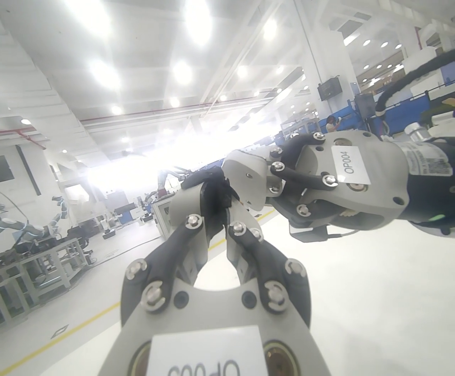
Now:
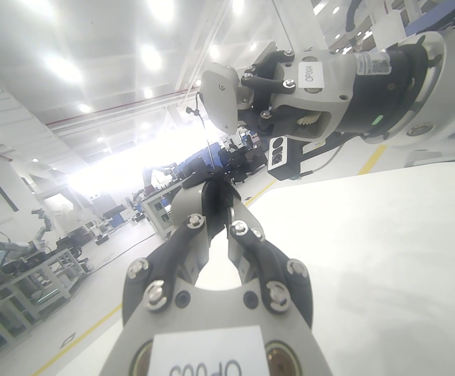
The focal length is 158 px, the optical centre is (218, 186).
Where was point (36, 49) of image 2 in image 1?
[86, 56]
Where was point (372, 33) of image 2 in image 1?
[404, 67]
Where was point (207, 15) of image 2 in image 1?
[239, 39]
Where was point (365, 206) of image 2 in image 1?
[388, 246]
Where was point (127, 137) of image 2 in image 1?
[149, 141]
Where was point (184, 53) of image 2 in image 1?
[214, 70]
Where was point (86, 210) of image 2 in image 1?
[99, 203]
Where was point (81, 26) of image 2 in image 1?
[127, 40]
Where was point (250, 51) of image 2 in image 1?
[276, 74]
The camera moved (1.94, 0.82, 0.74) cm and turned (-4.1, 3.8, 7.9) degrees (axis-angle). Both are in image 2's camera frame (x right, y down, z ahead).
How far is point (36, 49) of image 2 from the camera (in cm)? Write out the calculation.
Match in image 1: (86, 56)
Lens distortion: small
Corrected for the turn = (86, 56) rotated by (4.1, -3.8, -7.9) degrees = (37, 49)
Disparity in x = 37 − 36 = 1 px, too small to triangulate
Depth ≈ 420.3 cm
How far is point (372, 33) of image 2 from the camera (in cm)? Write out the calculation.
Match in image 1: (404, 67)
Lens distortion: small
Corrected for the turn = (404, 67) rotated by (4.1, -3.8, -7.9) degrees = (373, 33)
Disparity in x = 373 − 372 = 1 px, too small to triangulate
Depth ≈ 521.4 cm
